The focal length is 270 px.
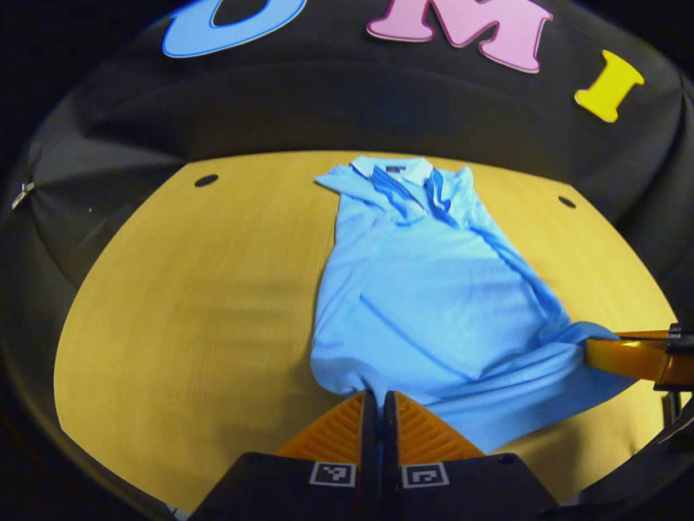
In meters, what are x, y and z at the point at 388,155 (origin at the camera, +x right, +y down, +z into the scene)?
(0.087, -0.275, 0.552)

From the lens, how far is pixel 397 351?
0.245 metres

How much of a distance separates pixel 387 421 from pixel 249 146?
24.29 inches

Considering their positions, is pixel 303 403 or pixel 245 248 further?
pixel 245 248

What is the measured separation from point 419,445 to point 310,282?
0.252 m

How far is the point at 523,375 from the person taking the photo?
16.3cm

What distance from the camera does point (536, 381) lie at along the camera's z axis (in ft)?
0.506

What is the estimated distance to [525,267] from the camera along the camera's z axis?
1.024 ft

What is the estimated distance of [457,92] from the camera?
379mm

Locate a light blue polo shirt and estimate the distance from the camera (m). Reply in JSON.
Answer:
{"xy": [425, 298], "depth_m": 0.290}

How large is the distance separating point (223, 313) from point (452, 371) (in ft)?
0.857

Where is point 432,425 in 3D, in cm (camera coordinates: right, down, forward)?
(3.4, 8.0, 8.7)

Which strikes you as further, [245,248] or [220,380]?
[245,248]

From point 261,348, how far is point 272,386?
4.7cm

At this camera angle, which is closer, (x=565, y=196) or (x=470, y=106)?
(x=470, y=106)

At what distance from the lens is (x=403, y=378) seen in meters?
0.222

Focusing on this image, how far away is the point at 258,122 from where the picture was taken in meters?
0.458

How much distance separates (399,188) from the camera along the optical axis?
0.434 metres

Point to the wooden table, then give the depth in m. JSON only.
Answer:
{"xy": [187, 307], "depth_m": 0.280}
